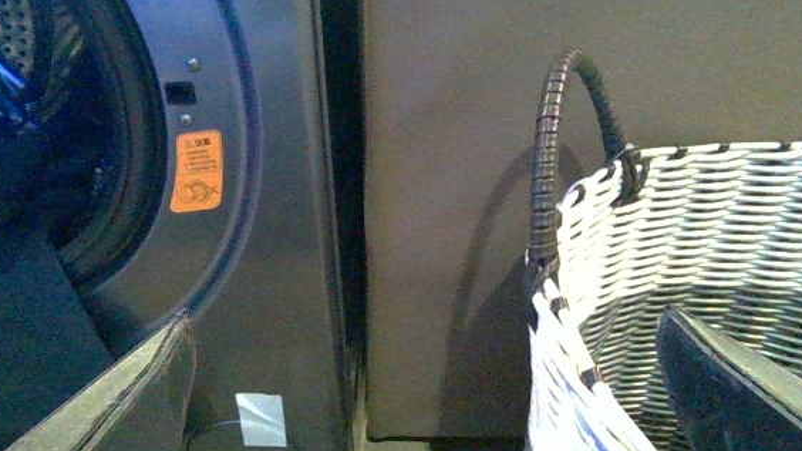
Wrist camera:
For the fingertips to be even with the white woven basket near (678,251), the arm must advance 26.5 centimetres.
Measured left/right from the fingertips, the white woven basket near (678,251) sits 22.2 centimetres right.
